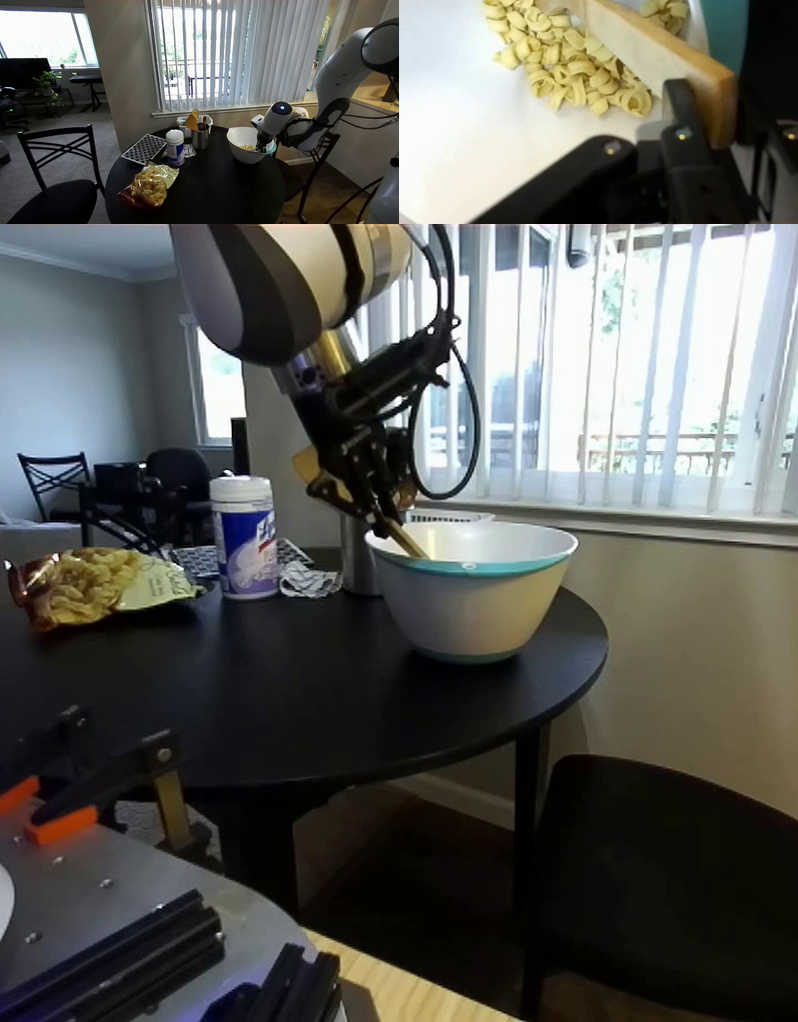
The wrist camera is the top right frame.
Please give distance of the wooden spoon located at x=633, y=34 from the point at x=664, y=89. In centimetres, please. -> Approximately 6.1 cm
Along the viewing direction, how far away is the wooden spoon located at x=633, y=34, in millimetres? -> Approximately 217 mm
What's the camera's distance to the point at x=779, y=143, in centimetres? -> Approximately 12.4 cm
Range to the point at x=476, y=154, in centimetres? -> Approximately 39.4 cm
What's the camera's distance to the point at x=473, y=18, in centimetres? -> Approximately 41.3 cm
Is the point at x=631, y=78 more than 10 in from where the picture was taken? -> Yes
